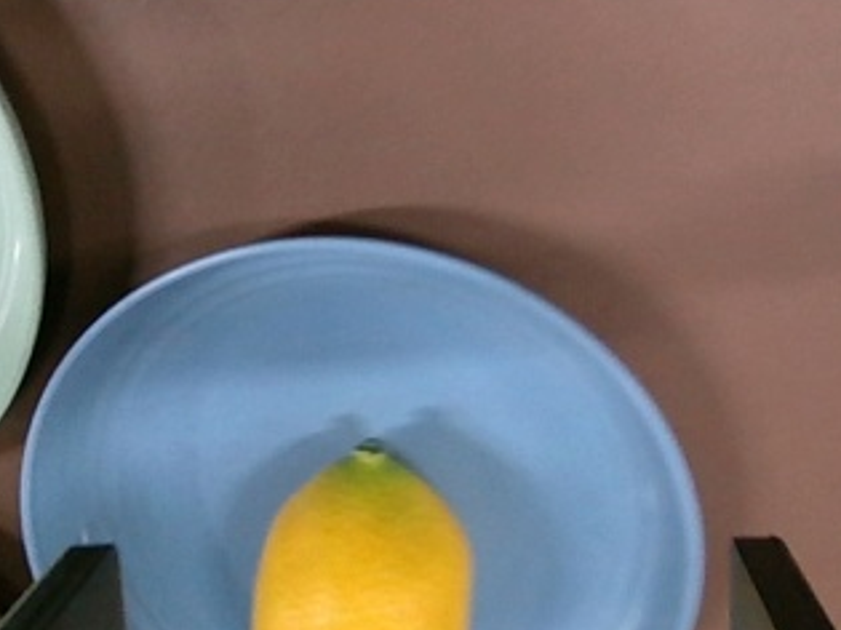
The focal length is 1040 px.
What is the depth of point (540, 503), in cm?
30.7
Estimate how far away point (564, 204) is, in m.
0.285
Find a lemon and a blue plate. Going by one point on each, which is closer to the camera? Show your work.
Lemon: at (361, 609), depth ≈ 26.1 cm
Blue plate: at (519, 417), depth ≈ 29.8 cm
Comparison: 26.1 < 29.8
Closer to the camera: lemon
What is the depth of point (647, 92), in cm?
27.3
